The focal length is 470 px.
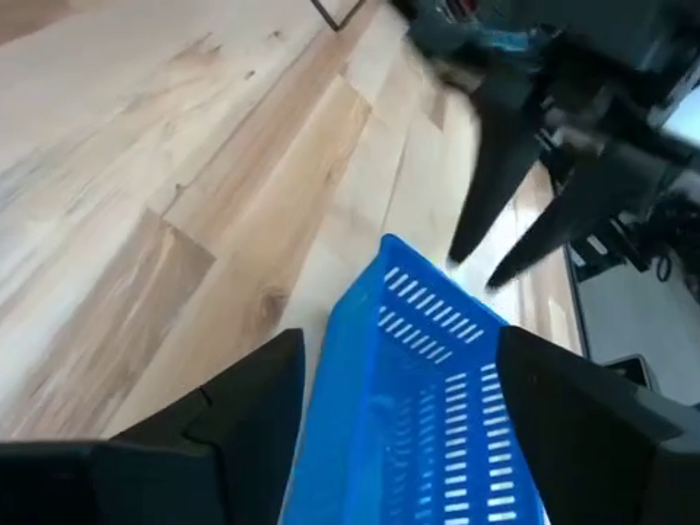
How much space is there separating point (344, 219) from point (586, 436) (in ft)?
0.90

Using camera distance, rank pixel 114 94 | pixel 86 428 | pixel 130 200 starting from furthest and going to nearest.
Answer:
pixel 114 94, pixel 130 200, pixel 86 428

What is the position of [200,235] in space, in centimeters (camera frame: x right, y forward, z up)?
(-7.7, 24.4, 1.4)

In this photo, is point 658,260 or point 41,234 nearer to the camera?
point 41,234

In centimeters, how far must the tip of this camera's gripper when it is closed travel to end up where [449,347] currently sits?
17.3

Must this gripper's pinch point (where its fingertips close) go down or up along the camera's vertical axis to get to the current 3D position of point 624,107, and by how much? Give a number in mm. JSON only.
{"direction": "up", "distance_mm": 85}

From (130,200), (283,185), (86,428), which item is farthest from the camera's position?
(283,185)

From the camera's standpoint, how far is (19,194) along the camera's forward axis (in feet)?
0.63

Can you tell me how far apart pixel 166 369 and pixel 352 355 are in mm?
79

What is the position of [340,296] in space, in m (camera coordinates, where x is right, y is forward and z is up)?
(-0.006, 0.291, -0.021)

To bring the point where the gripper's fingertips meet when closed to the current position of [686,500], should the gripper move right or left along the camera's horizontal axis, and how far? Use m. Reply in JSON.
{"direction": "right", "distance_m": 0.026}

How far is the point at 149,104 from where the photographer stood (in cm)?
26.4

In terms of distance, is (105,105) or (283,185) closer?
(105,105)

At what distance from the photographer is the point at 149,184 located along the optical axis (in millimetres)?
238

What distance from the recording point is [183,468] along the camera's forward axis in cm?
5.0

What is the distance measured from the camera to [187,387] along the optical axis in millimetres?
200

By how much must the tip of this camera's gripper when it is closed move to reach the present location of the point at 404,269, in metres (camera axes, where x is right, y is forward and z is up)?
(0.017, 0.136, 0.017)

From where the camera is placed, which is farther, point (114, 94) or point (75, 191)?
point (114, 94)

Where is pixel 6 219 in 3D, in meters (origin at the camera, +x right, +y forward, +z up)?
(-0.134, 0.185, 0.017)

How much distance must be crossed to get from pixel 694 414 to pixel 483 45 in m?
0.20

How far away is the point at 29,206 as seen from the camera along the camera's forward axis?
0.634ft

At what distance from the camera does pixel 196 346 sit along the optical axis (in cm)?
21.2

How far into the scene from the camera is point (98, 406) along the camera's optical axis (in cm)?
17.4

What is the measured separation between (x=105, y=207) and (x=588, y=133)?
21.6cm

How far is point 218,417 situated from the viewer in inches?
2.55

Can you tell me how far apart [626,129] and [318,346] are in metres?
0.18

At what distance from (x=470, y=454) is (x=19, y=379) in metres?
0.20
